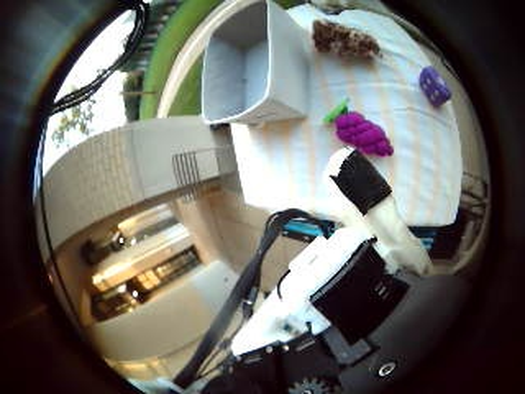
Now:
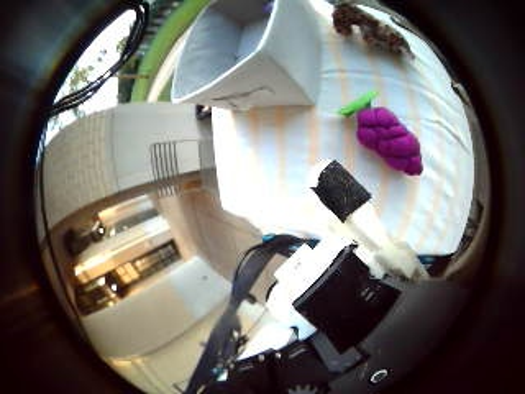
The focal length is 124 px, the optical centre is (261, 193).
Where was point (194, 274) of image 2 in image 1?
[215, 277]
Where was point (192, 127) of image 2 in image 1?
[209, 137]
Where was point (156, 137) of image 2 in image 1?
[177, 148]
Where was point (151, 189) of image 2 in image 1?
[174, 196]
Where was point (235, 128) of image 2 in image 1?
[252, 139]
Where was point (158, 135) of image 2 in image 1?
[178, 146]
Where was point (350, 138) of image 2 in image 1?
[335, 138]
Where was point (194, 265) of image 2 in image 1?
[215, 268]
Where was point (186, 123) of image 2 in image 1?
[203, 135]
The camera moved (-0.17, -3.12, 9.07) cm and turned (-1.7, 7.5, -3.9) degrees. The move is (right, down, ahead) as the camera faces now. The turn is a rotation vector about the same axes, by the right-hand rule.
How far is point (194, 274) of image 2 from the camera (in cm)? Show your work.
Same point in image 1: (215, 277)
Lens distortion: too large to triangulate
Estimated depth ≈ 296.2 cm
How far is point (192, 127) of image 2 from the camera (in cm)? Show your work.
Same point in image 1: (209, 137)
Lens distortion: too large to triangulate
Estimated depth ≈ 116.3 cm
